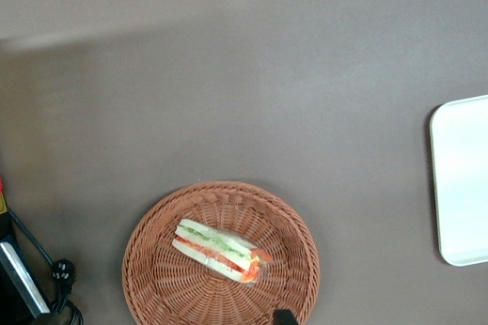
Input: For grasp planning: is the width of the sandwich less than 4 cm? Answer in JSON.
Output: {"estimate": false}
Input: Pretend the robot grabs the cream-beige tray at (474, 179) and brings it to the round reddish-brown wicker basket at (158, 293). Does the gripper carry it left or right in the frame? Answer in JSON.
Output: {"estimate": "left"}
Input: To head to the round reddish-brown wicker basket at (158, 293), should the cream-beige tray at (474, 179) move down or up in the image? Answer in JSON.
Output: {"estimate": "down"}
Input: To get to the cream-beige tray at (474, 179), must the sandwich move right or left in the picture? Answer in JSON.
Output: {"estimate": "right"}
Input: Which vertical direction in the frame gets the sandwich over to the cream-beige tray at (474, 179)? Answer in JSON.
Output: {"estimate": "up"}
